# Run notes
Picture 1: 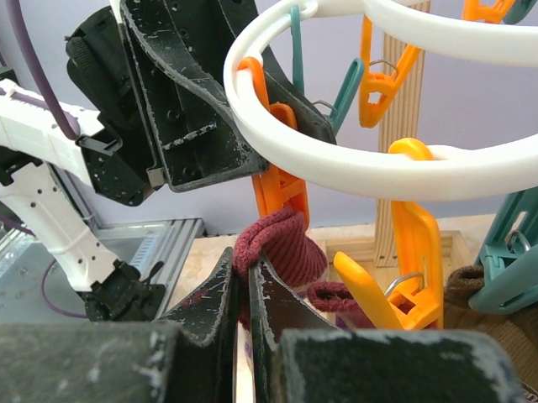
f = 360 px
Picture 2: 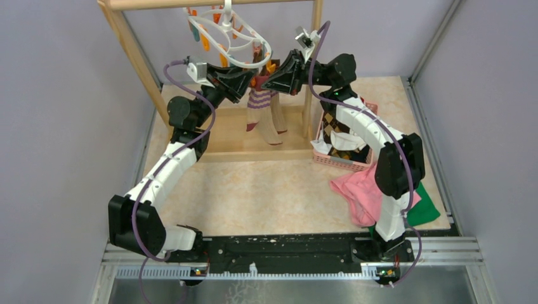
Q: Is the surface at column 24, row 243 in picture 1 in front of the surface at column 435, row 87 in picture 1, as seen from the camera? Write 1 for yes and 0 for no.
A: 0
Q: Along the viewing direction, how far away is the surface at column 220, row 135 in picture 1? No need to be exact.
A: Maybe 149 mm.
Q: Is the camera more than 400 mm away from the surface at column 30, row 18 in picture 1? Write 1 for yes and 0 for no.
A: 1
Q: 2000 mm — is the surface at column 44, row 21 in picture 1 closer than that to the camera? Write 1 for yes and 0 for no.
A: 1
